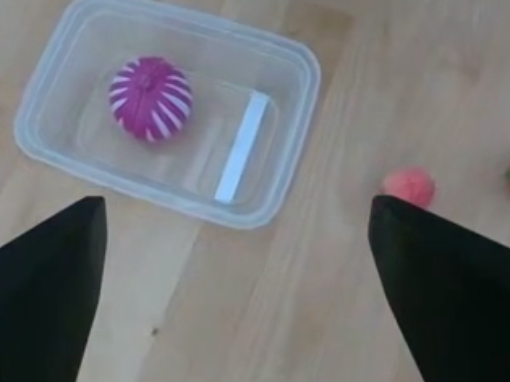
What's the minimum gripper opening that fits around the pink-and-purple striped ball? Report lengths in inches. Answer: About 2.2 inches
